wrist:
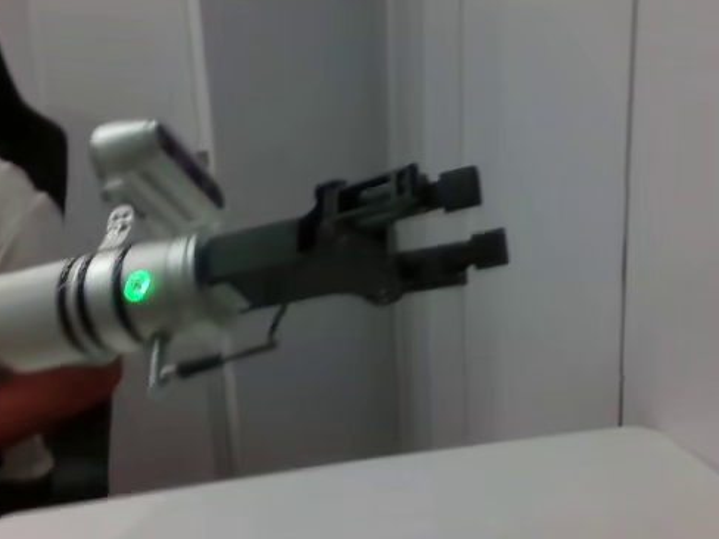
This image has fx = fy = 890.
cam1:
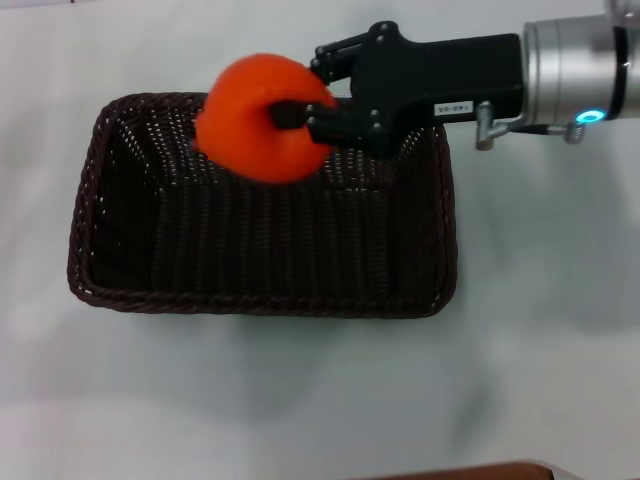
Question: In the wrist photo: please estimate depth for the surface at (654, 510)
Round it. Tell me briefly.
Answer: That's 27 inches.

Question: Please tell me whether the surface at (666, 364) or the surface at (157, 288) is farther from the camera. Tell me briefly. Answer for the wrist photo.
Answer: It's the surface at (666, 364).

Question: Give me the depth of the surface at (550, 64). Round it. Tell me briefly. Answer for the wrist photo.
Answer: It's roughly 37 inches from the lens.

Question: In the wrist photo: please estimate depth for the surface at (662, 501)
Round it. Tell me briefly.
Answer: Maybe 27 inches.

